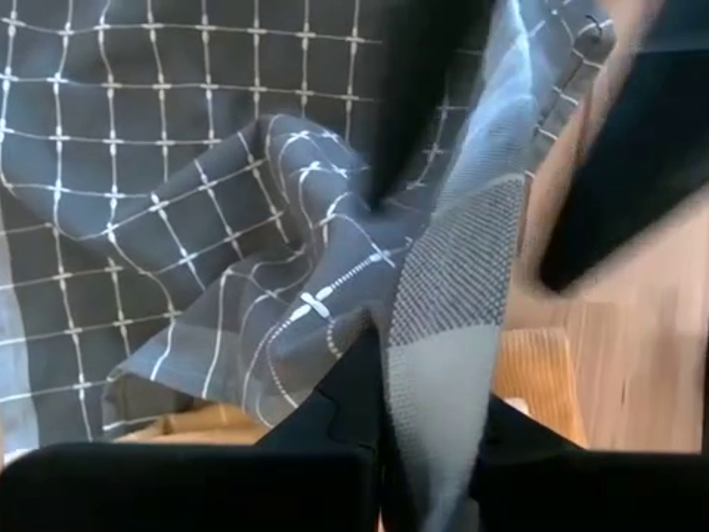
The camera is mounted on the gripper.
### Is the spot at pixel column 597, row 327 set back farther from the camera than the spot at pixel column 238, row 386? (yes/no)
Yes

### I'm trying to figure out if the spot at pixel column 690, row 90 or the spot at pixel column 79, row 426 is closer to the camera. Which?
The spot at pixel column 690, row 90

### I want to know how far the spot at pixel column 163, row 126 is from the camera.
30.2 centimeters

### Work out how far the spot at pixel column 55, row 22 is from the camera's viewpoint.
29.8 centimeters

